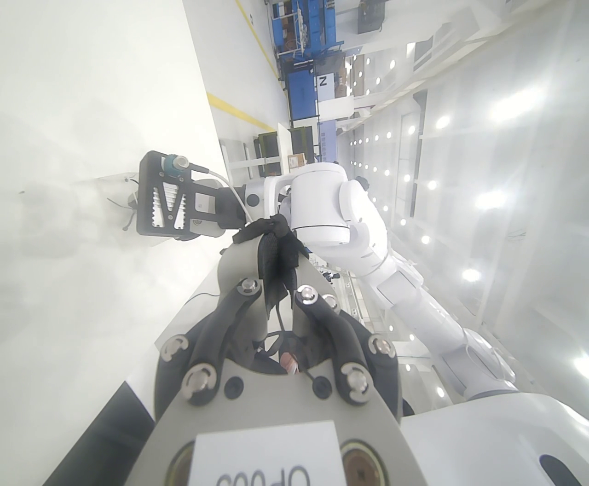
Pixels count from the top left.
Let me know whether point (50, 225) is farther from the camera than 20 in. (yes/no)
no

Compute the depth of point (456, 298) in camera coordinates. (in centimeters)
In camera coordinates, point (456, 298) has a depth of 451.3 cm.

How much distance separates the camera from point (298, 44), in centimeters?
In camera coordinates, point (298, 44) has a depth of 458.1 cm.

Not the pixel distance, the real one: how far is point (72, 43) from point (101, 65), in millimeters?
The Euclidean distance from point (72, 43) to point (101, 65) measures 32 mm.

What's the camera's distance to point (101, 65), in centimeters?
The distance between the lens and point (101, 65) is 25.8 cm.

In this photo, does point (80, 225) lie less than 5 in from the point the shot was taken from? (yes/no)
no

